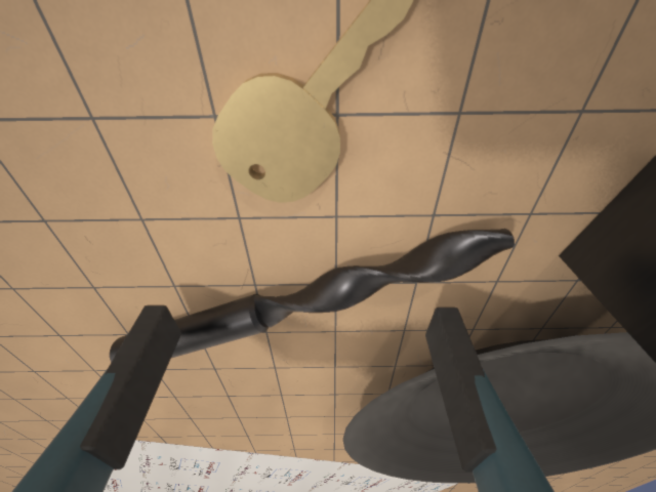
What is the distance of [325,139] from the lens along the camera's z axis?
6.6cm

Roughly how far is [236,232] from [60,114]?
0.148ft

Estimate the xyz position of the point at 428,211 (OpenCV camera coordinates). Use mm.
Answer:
(28, -9, 82)

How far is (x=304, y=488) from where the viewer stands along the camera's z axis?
0.266 m

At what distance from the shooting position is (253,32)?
2.22 inches

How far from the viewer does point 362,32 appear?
54mm

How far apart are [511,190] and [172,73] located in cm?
8.4

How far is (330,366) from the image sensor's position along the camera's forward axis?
0.134 metres

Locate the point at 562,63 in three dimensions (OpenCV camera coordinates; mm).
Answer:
(47, -37, 60)

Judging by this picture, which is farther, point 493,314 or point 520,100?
point 493,314

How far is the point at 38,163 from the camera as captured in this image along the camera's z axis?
0.237 feet

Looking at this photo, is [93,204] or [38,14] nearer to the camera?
[38,14]

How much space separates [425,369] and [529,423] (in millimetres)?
86

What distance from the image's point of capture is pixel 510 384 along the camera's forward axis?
0.453ft

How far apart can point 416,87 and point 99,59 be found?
0.208 ft

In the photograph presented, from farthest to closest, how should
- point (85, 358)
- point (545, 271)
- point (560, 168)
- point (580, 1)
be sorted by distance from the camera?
point (85, 358), point (545, 271), point (560, 168), point (580, 1)

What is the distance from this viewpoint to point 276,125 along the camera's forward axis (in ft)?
0.209
